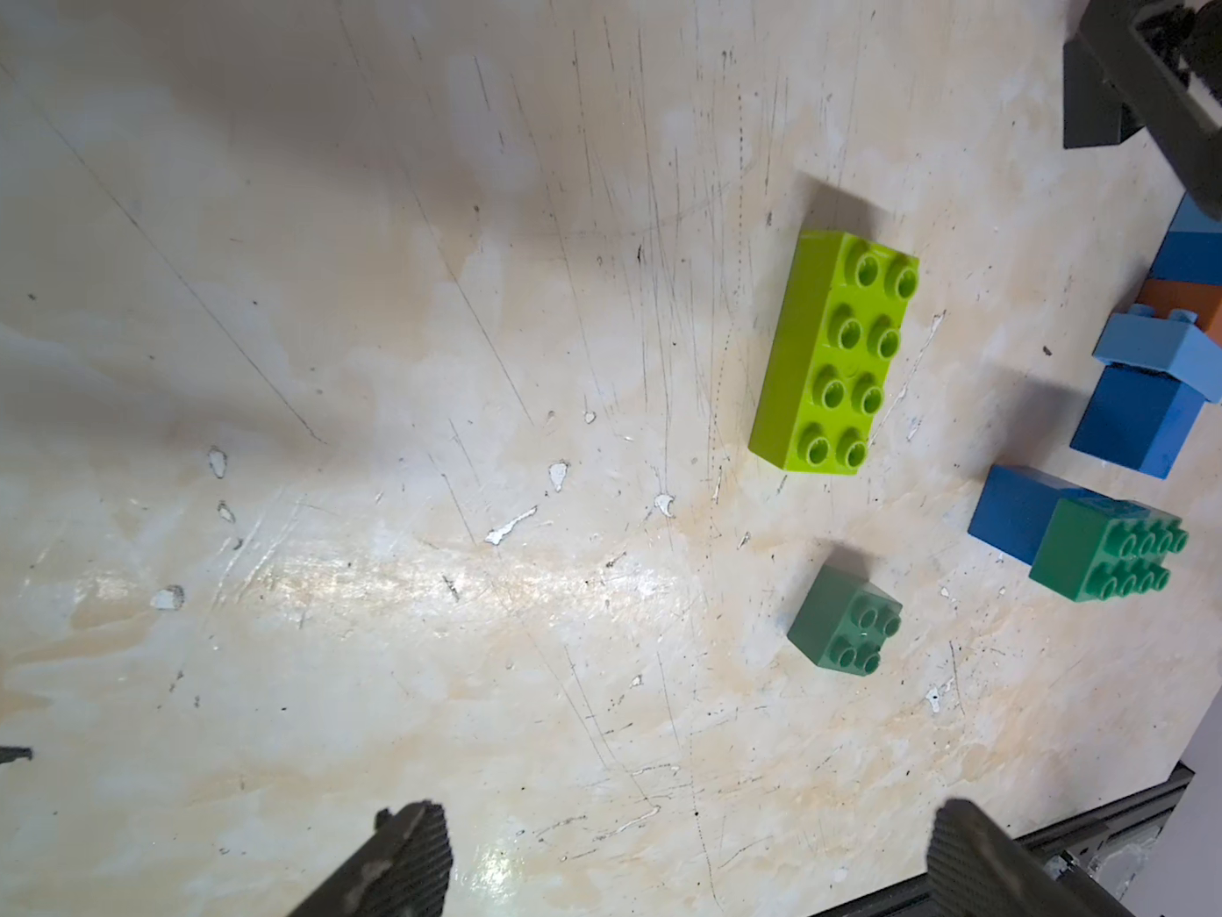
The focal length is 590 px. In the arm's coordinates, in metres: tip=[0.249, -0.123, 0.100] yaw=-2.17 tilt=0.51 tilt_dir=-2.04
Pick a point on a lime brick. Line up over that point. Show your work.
Lime brick: at (835, 356)
Where the gripper would land: (528, 579)
Gap right in the image ~ 0.089 m
Gap up in the image ~ 0.055 m
Image right, in the arm's axes = (cos(yaw), sin(yaw)) = (cos(-2.17), sin(-2.17)) = (-0.564, -0.826)
Image up, in the arm's axes = (-sin(yaw), cos(yaw)) = (0.826, -0.564)
Move = gap right * image right + gap up * image up = 0.089 * (-0.564, -0.826) + 0.055 * (0.826, -0.564) = (-0.005, -0.105) m
Goal = tip + move = (0.249, -0.123) + (-0.005, -0.105) = (0.244, -0.228) m
Length of the move = sqrt((-0.005)**2 + (-0.105)**2) = 0.105 m
Lined up before moving (within 0.02 m)? 0.105 >= 0.02, so no
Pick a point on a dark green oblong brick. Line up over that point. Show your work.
Dark green oblong brick: at (1110, 547)
Where the gripper would land: (528, 579)
Gap right in the image ~ 0.191 m
Gap up in the image ~ -0.011 m (measured in the arm's xy plane; from this camera angle, the point appears above the landing spot)
Image right, in the arm's axes = (cos(yaw), sin(yaw)) = (cos(-2.17), sin(-2.17)) = (-0.564, -0.826)
Image up, in the arm's axes = (-sin(yaw), cos(yaw)) = (0.826, -0.564)
Move = gap right * image right + gap up * image up = 0.191 * (-0.564, -0.826) + (-0.011) * (0.826, -0.564) = (-0.117, -0.152) m
Goal = tip + move = (0.249, -0.123) + (-0.117, -0.152) = (0.132, -0.275) m
Length of the move = sqrt((-0.117)**2 + (-0.152)**2) = 0.192 m
Lined up before moving (within 0.02 m)? 0.192 >= 0.02, so no
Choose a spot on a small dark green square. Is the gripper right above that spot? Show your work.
Small dark green square: at (844, 619)
Where the gripper would land: (528, 579)
Gap right in the image ~ 0.108 m
Gap up in the image ~ -0.038 m
Image right, in the arm's axes = (cos(yaw), sin(yaw)) = (cos(-2.17), sin(-2.17)) = (-0.564, -0.826)
Image up, in the arm's axes = (-sin(yaw), cos(yaw)) = (0.826, -0.564)
Move = gap right * image right + gap up * image up = 0.108 * (-0.564, -0.826) + (-0.038) * (0.826, -0.564) = (-0.092, -0.068) m
Goal = tip + move = (0.249, -0.123) + (-0.092, -0.068) = (0.157, -0.191) m
Length of the move = sqrt((-0.092)**2 + (-0.068)**2) = 0.114 m
Lined up (within 0.02 m)? 0.114 >= 0.02, so no
